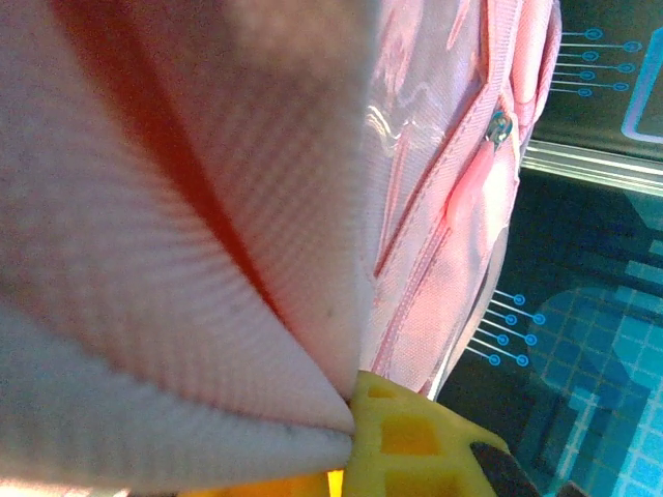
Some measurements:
- Is the spot at column 571, row 104 nearer to the camera than the spot at column 448, row 447, or the other way round?
- The spot at column 448, row 447 is closest.
- Camera distance of the spot at column 653, row 287 (centimetres)?
- Looks like 60.6 cm.
- What's the distance from my viewpoint to the spot at column 348, row 401 (centimetres)?
- About 7.4 cm.
- distance camera the spot at column 366, row 412
Give it in centimetres.
- Somewhere near 7.1 cm.
- distance from the spot at column 653, row 287 to the spot at column 626, row 373 (centimetres)?
- They're about 13.7 cm apart.
- does the spot at column 626, row 373 exceed 100 cm in distance from the camera
- No
- Find the distance between the spot at column 571, row 104 and the spot at column 448, row 447. Give it in centimetres.
- I get 65.4 cm.
